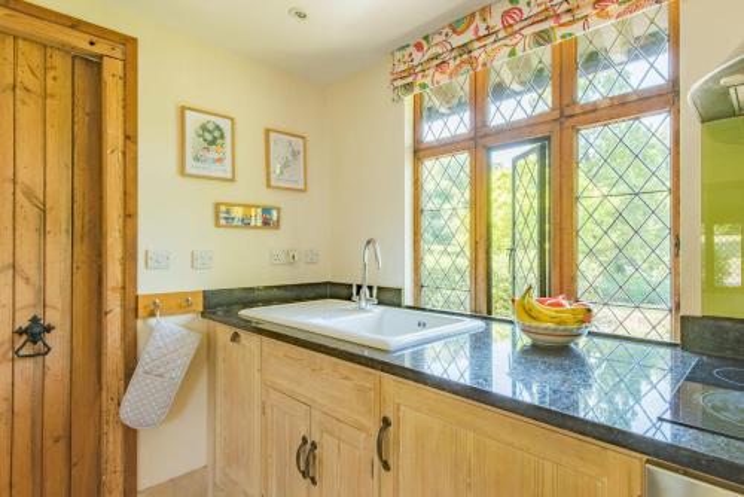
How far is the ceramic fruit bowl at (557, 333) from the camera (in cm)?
122.9
